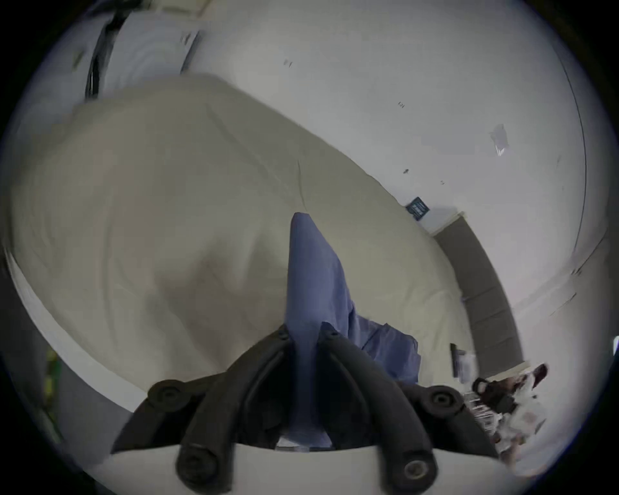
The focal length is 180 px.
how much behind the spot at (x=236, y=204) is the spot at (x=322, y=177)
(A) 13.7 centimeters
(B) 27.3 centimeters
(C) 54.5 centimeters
(B)
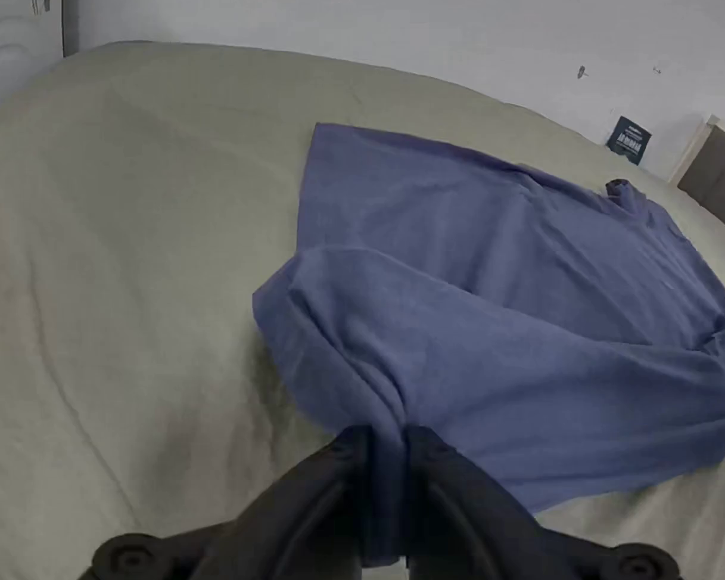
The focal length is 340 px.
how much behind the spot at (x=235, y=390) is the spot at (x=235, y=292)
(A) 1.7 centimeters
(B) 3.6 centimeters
(B)
